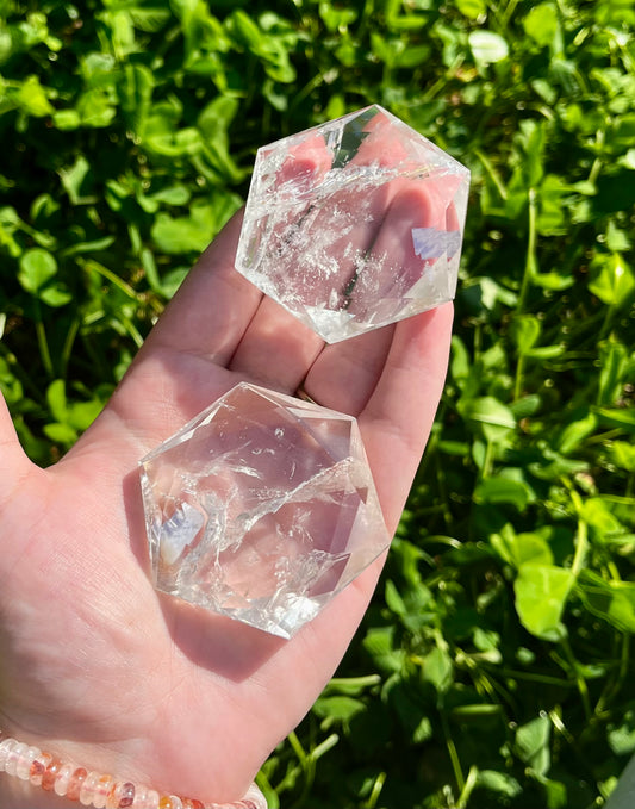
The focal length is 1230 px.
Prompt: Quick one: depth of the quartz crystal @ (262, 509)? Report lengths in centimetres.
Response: 28.5 centimetres

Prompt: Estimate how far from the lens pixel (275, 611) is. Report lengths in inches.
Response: 10.8 inches

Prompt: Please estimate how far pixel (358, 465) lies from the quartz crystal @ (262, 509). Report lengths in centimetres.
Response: 2.5 centimetres

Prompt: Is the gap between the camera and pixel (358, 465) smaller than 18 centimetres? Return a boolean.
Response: false

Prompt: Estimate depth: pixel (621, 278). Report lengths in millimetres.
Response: 318 millimetres

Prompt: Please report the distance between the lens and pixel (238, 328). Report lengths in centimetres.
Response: 28.9 centimetres

